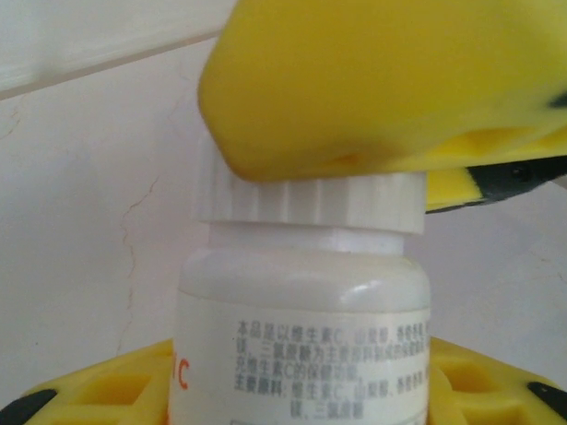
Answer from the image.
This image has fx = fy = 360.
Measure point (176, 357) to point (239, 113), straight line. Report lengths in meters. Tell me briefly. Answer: The real-world distance between point (176, 357) and point (239, 113) is approximately 0.041 m.
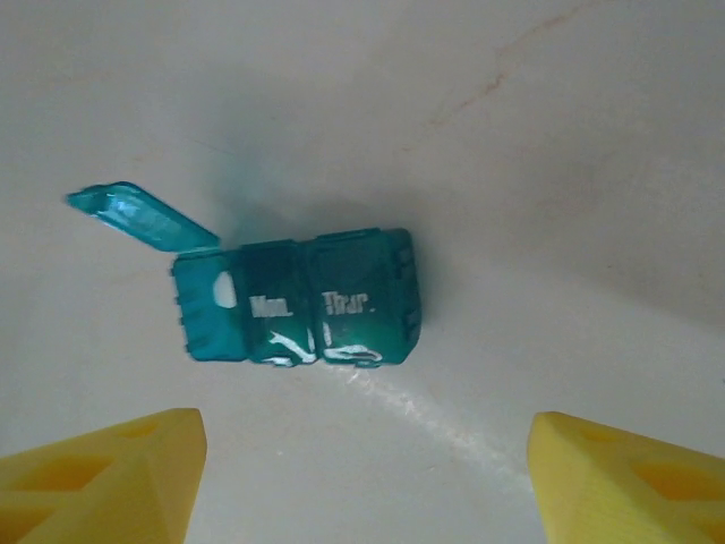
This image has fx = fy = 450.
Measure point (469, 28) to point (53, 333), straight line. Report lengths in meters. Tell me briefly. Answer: The real-world distance between point (469, 28) and point (53, 333) is approximately 0.237 m.
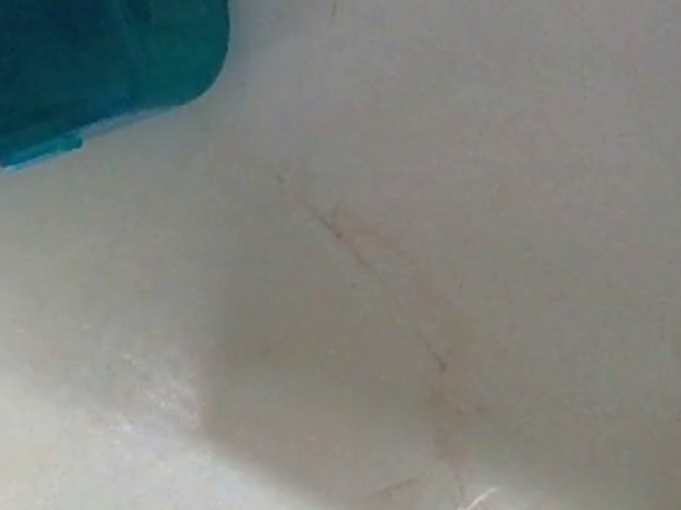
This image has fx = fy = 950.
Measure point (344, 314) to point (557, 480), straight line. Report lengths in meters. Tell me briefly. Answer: The real-world distance between point (344, 314) and point (557, 480) is approximately 0.026 m.
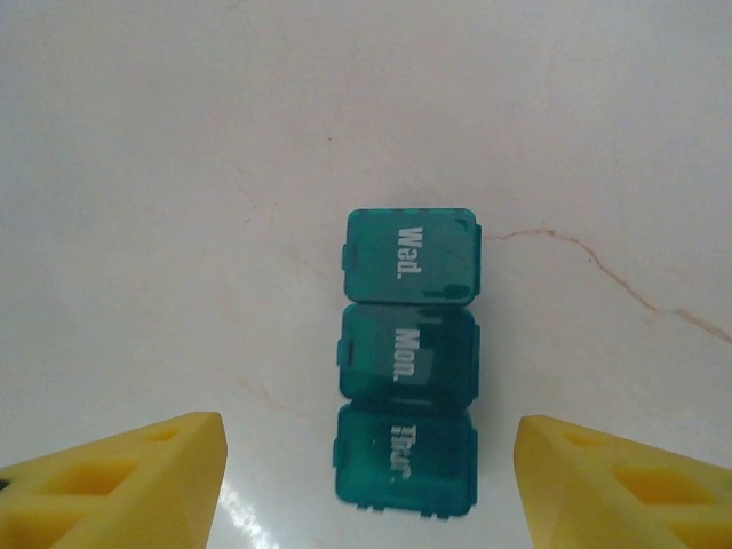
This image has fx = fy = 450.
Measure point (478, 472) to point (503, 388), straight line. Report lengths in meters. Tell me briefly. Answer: The real-world distance between point (478, 472) and point (503, 388) is approximately 0.028 m.
